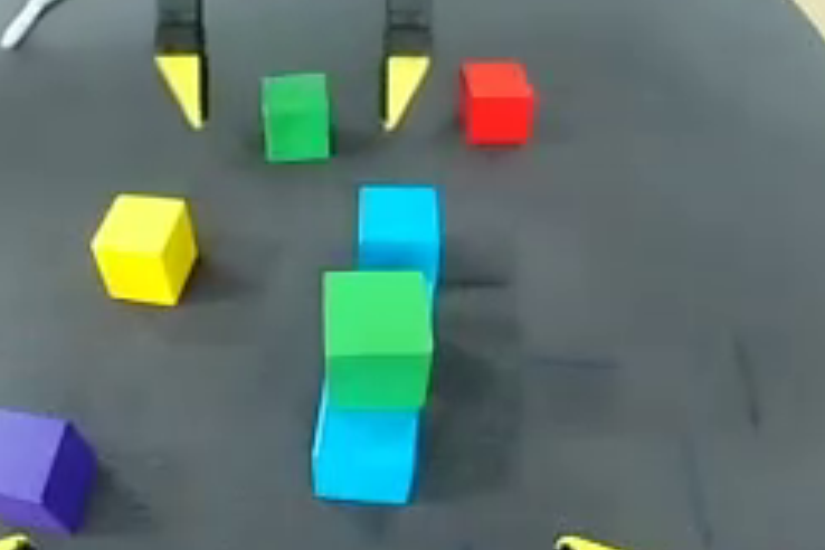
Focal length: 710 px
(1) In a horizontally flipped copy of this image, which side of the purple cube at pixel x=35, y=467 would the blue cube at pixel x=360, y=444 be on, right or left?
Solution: left
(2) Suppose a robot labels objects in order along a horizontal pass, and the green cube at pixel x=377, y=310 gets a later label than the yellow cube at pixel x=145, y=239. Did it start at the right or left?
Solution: left
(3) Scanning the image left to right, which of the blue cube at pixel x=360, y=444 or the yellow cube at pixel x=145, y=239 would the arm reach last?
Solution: the blue cube
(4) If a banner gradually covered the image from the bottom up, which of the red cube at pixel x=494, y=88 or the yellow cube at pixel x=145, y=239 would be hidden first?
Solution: the yellow cube
